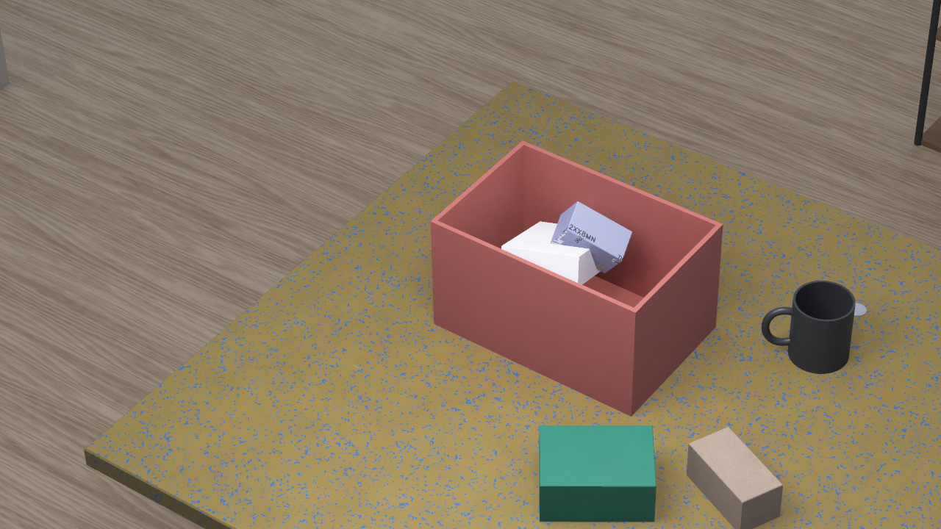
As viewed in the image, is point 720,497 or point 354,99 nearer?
point 720,497

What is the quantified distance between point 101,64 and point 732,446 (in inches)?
87.13

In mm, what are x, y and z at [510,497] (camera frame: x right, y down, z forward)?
(47, 275, 2734)

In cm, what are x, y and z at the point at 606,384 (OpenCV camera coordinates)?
(16.6, 14.7, 282.9)

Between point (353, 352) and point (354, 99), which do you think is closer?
point (353, 352)

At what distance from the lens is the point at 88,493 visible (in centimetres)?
367.4

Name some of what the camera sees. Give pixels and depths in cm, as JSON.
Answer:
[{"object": "mug", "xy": [817, 327], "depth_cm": 283.9}]

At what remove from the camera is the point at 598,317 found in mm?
2769

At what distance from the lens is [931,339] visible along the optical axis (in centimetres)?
293.4

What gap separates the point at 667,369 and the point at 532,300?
196mm

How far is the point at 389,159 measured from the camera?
432.6 cm

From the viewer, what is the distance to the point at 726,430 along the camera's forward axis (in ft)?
8.979

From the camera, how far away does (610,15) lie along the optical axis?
467.8 cm

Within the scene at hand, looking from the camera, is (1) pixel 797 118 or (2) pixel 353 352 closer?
(2) pixel 353 352

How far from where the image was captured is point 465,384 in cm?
288.3

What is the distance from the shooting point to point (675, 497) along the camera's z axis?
2729 mm

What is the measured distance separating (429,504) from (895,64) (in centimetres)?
212.0

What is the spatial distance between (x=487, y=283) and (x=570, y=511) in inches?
12.92
